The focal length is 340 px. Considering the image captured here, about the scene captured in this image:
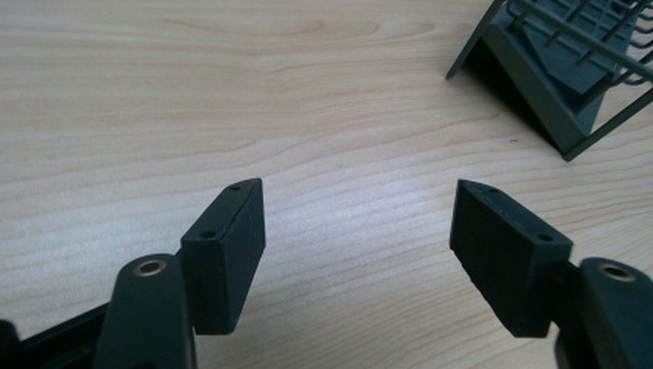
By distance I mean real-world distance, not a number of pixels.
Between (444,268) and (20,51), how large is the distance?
8.90 inches

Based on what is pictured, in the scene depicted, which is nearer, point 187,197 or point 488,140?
point 187,197

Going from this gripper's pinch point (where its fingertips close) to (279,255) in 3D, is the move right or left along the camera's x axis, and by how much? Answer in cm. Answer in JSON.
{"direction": "left", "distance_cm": 2.9}

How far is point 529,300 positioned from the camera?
0.223 ft

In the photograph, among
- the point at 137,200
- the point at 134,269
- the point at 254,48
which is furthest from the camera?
the point at 254,48

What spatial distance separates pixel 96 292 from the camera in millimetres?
117

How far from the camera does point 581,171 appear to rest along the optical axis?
0.208 m

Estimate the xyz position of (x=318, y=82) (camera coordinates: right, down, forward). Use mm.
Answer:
(-5, -60, 197)

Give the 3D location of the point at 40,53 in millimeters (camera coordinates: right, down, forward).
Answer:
(-139, -64, 162)

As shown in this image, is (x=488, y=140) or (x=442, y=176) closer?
(x=442, y=176)

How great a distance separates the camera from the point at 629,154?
0.225 m

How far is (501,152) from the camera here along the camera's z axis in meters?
0.203

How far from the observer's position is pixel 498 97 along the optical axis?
22.9 cm

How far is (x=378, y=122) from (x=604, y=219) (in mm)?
144

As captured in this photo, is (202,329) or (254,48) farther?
(254,48)

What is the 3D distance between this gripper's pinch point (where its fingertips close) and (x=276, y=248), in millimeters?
46

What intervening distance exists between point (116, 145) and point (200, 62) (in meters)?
0.066

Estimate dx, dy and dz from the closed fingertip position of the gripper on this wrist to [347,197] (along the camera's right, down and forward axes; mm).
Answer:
(0, -1, 49)

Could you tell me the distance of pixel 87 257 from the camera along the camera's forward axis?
0.122 m

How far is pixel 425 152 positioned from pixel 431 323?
0.301ft

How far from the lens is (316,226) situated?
5.95 inches

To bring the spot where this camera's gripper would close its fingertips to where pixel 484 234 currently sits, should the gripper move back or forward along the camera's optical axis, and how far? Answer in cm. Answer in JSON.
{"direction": "back", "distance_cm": 3.1}

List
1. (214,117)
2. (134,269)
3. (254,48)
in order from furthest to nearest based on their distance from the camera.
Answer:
(254,48)
(214,117)
(134,269)

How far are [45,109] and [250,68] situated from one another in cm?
9.8

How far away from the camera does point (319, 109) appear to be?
0.186 m

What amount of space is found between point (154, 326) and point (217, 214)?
0.030m

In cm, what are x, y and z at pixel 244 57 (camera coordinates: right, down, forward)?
(-4.8, -7.4, 19.3)
